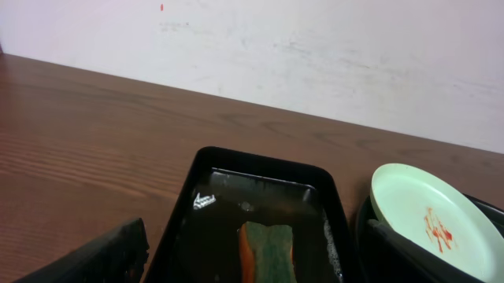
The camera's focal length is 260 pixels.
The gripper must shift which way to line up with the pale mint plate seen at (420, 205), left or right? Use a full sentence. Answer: Relative to the gripper, the pale mint plate seen at (420, 205) is on the right.
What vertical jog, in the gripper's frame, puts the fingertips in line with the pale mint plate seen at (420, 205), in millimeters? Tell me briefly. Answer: It's 175 millimeters down in the gripper's frame.
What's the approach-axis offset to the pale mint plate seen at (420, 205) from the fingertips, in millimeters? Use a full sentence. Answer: In the pointing direction, the distance still to close between the jaws and the pale mint plate seen at (420, 205) is 223 millimeters.
